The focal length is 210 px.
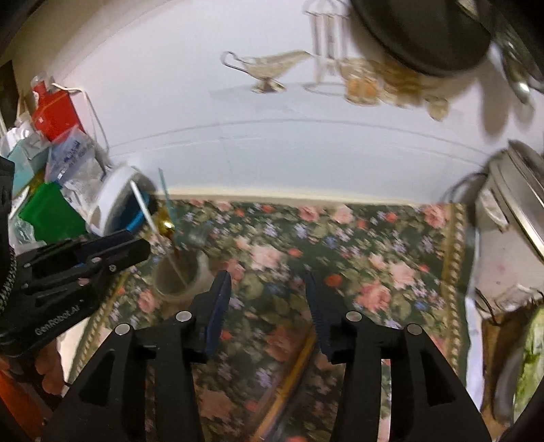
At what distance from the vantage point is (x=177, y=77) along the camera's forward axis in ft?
0.897

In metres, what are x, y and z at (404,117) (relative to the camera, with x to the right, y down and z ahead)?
(0.215, -0.167, 0.261)

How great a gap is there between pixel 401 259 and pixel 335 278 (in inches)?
5.58

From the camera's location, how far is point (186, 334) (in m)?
0.070

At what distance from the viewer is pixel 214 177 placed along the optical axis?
0.443 metres

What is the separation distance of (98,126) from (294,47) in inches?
19.41

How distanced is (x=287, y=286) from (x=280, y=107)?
0.294m

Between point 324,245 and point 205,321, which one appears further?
point 324,245

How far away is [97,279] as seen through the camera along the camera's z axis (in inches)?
3.63

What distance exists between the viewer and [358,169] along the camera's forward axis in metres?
0.358

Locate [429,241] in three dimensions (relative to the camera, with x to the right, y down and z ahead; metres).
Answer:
(0.288, 0.036, 0.304)

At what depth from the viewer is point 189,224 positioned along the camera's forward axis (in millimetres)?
461

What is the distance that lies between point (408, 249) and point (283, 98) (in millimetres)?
348

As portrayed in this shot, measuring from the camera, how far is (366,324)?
0.072 metres

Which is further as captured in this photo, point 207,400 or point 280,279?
point 280,279

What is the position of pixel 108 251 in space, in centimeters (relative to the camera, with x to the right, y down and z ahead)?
(-12.6, 2.3, 12.5)

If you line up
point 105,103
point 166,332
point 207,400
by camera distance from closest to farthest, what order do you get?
point 166,332, point 207,400, point 105,103

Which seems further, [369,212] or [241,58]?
[369,212]

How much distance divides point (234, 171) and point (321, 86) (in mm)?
241

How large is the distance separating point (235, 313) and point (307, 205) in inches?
9.92

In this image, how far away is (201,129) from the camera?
0.354 metres

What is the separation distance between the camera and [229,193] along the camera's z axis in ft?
1.498

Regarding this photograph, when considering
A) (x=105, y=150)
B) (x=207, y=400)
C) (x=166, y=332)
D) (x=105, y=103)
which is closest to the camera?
(x=166, y=332)
